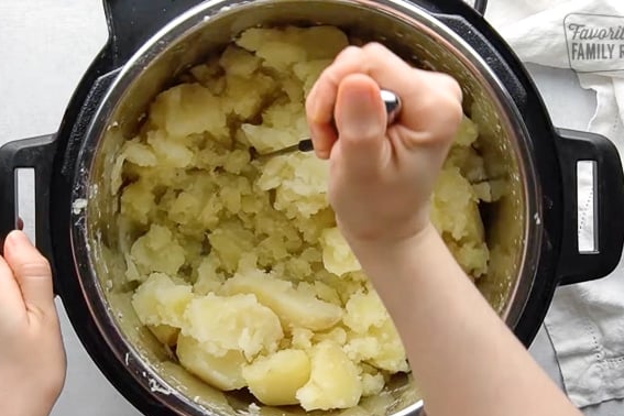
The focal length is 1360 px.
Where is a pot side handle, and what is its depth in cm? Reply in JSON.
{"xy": [601, 206], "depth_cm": 72.3}
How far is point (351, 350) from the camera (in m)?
0.765
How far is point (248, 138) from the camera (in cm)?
78.1
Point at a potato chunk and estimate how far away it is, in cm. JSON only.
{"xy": [285, 300], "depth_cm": 77.2}
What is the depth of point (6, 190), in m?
0.714
